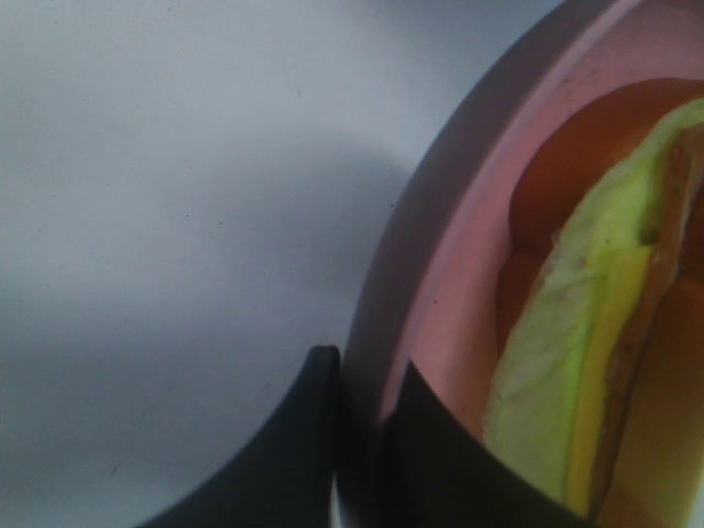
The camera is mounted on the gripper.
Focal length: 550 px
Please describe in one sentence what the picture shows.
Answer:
The picture shows a close view of a pink plate or bowl holding what looks like a sandwich with green, yellow and brown layers, resting on a pale grey surface with dark gripper parts at the bottom edge.
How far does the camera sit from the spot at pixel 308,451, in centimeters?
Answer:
about 7.7cm
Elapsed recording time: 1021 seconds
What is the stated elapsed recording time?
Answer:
1021 seconds
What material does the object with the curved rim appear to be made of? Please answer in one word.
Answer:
Plastic
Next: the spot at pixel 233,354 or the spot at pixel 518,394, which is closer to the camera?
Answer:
the spot at pixel 518,394
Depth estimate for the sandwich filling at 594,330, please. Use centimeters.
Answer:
about 12.2cm
